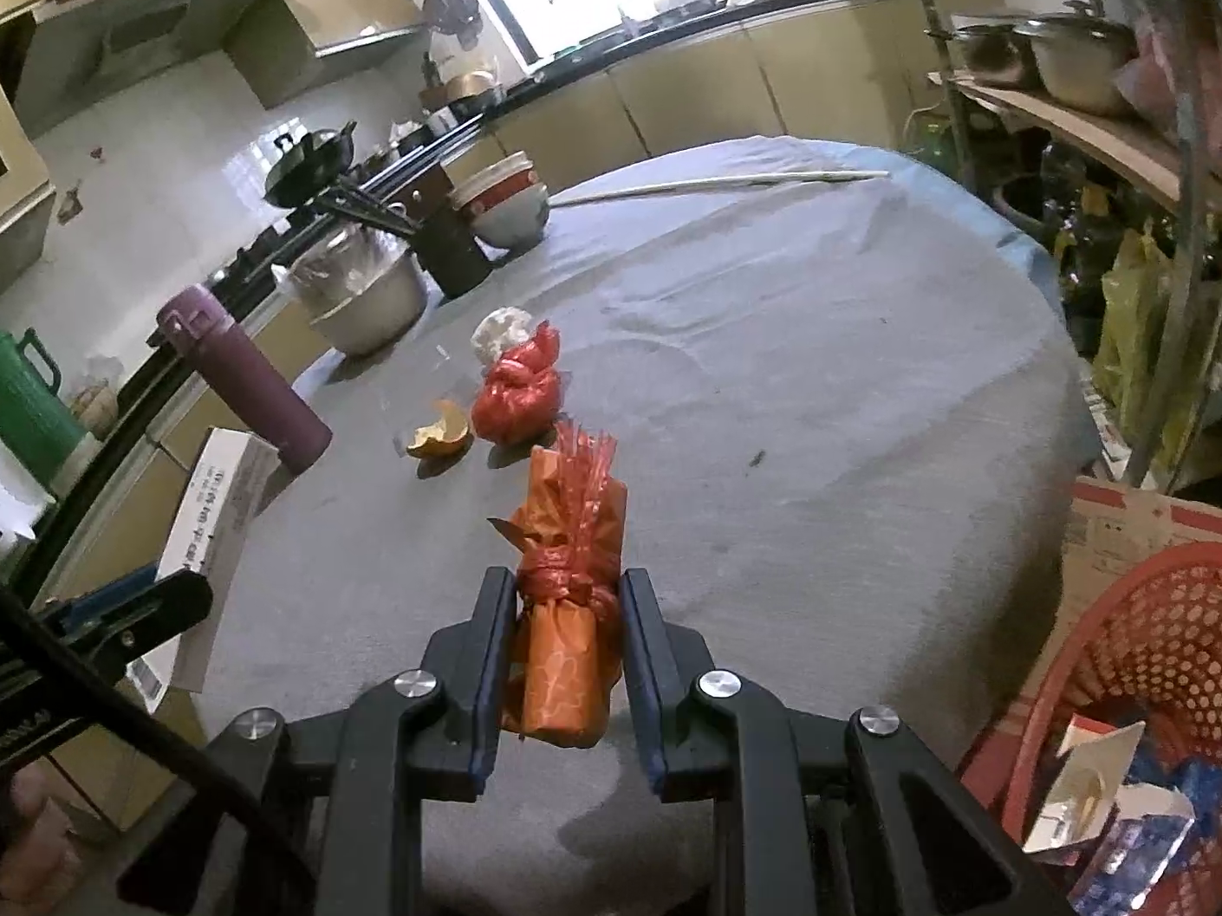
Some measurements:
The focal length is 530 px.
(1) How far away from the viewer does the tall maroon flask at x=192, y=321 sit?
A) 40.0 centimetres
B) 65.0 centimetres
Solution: A
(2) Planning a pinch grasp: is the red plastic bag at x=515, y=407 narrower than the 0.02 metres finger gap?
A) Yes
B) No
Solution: B
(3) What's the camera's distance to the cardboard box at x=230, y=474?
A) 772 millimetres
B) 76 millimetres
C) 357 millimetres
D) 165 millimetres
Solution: D
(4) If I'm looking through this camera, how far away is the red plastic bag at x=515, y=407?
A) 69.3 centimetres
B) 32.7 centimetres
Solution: B
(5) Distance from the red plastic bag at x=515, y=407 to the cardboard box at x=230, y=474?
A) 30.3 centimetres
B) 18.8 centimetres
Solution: B
